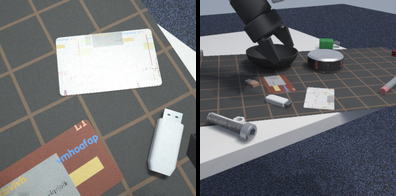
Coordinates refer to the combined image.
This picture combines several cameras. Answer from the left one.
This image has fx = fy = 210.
Prompt: Pick the farther one: the card located at [62, 167] or the spot at pixel [42, 33].
Response: spot at pixel [42, 33]

Prompt: Distance of the card located at [62, 167] relative to the plug located at [166, 142] (inches)? Number only.
Response: 3.1

Prompt: Checking: how far is the spot at pixel [78, 167] from my camera right now (inches)? Number only.
Response: 6.2

Prompt: Distance of the spot at pixel [36, 162] from the lens (inches)? Number only.
Response: 6.2

